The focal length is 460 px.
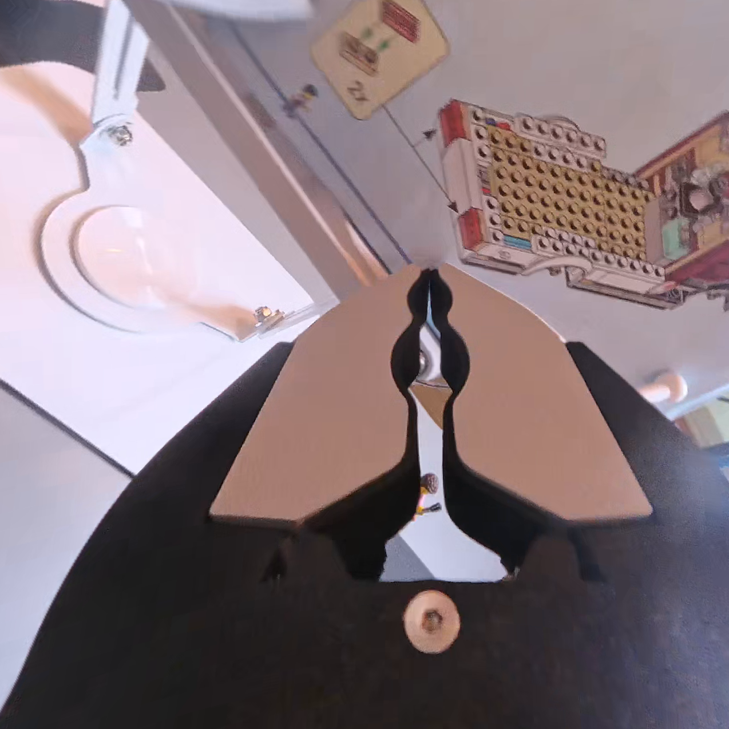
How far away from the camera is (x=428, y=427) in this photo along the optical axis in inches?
16.39

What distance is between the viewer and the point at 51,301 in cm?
23.6

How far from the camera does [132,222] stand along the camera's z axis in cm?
26.7

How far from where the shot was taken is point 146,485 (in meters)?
0.076

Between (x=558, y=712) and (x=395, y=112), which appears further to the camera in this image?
(x=395, y=112)

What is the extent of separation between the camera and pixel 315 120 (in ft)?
0.388

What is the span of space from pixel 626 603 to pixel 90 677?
0.058 m

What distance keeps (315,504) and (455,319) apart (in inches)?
1.97

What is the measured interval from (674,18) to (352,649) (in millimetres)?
149

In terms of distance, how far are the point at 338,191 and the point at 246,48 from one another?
4.1 centimetres

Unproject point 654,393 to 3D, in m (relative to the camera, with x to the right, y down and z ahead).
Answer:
(0.099, 0.010, 0.146)

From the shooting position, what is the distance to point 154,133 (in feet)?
1.002

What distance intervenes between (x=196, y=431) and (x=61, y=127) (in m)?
0.268

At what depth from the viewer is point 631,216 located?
0.124 meters

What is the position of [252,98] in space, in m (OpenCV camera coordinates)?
(-0.028, -0.070, 0.117)

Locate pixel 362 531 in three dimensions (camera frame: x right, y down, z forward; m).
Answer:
(0.001, 0.024, 0.075)

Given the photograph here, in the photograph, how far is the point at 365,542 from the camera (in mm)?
78

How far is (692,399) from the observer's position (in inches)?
5.89

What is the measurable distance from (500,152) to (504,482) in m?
0.093
